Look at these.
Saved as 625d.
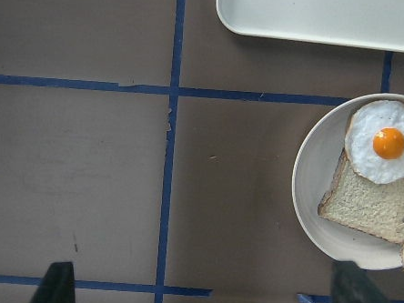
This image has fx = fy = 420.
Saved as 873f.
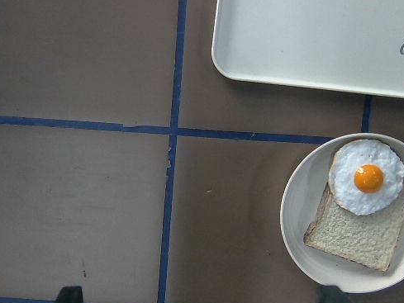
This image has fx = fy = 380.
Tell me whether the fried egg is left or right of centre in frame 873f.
Right
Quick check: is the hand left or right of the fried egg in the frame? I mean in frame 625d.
Left
